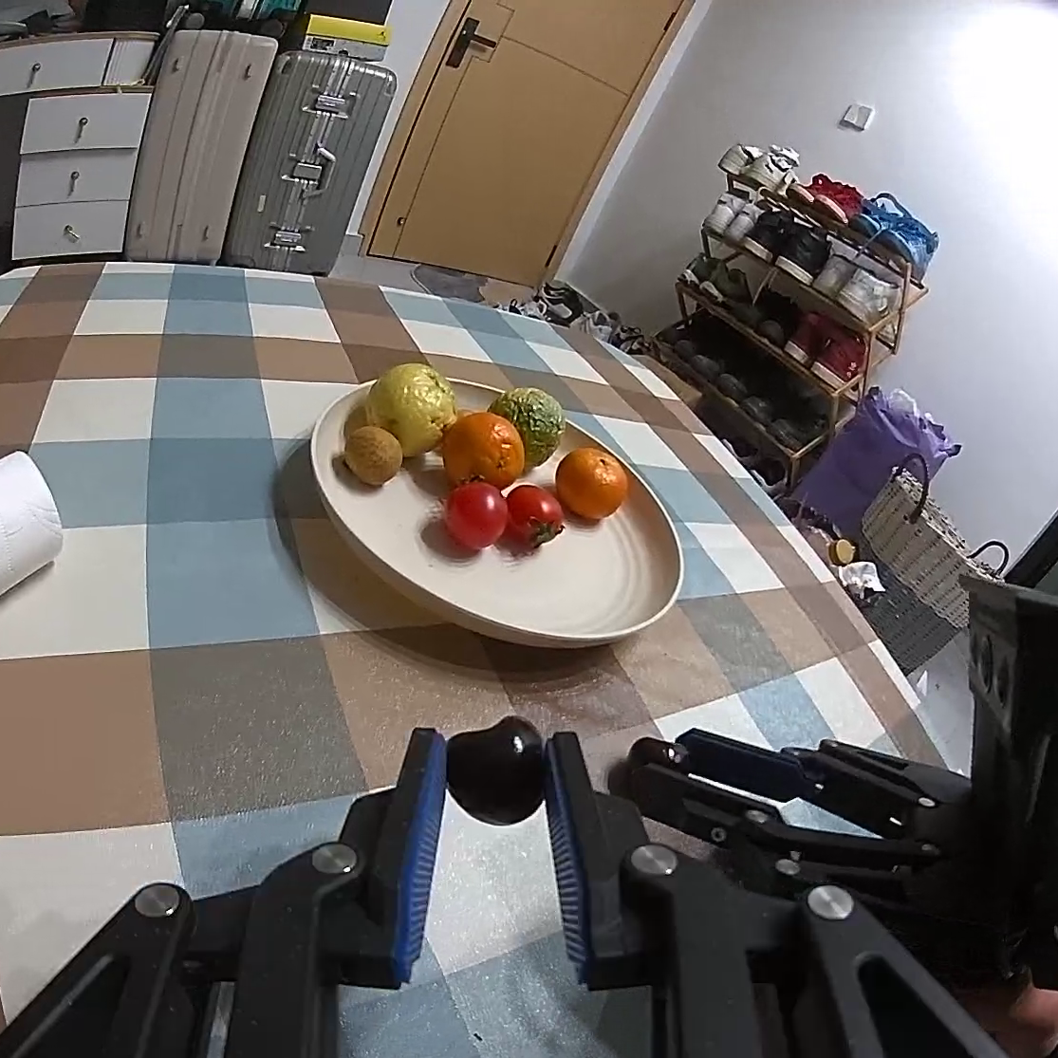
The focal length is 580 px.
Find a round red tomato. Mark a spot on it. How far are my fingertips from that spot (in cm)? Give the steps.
Where the fingertips would meet: at (492, 748), depth ~ 13.1 cm
Round red tomato: at (474, 507), depth ~ 25.5 cm
Ahead = object depth - fingertip depth = 25.5 - 13.1 = 12.4 cm
Right of the fingertips ~ -0.8 cm
Down from the fingertips ~ -7.4 cm
Straight-line distance = sqrt(ahead**2 + right**2 + down**2) = sqrt(12.4**2 + (-0.8)**2 + (-7.4)**2) = 14.5 cm
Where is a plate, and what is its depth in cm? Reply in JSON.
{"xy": [602, 580], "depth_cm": 29.7}
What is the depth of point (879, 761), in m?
0.207
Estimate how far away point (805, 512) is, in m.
0.962
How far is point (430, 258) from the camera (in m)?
2.135
